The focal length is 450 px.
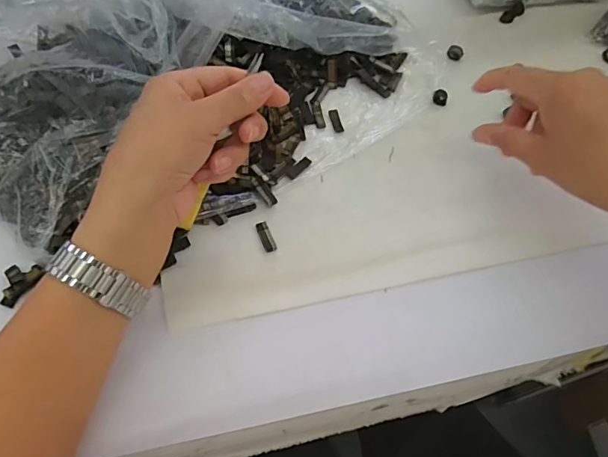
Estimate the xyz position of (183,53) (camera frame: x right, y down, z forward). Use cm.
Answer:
(-9.5, -13.8, 35.8)

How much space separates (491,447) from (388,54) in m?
0.488

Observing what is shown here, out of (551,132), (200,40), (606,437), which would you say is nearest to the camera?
(551,132)

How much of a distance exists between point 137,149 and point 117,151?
0.057 ft

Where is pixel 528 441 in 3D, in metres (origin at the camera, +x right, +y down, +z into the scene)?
(0.491, 0.466, 0.983)

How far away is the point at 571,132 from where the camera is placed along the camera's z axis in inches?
12.42

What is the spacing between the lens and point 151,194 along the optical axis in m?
0.271

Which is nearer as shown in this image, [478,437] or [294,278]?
[294,278]

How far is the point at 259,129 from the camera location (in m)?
0.329

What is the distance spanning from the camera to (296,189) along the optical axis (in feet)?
1.327

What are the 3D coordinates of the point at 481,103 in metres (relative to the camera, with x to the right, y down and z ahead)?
(0.179, -0.126, 0.455)

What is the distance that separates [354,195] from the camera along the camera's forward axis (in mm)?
402

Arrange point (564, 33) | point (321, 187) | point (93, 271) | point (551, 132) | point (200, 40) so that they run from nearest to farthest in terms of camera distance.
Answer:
point (93, 271)
point (551, 132)
point (200, 40)
point (321, 187)
point (564, 33)

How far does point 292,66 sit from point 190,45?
0.124 metres

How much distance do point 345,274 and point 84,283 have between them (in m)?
0.189

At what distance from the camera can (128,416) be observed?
0.972 feet

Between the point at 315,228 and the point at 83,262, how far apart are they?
0.184m

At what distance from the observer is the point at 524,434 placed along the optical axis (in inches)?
38.89

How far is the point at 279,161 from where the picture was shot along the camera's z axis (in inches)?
16.48

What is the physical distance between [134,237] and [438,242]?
245mm

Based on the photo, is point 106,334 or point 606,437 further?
point 606,437

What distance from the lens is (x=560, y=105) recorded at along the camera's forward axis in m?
0.317

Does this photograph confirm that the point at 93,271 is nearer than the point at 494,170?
Yes
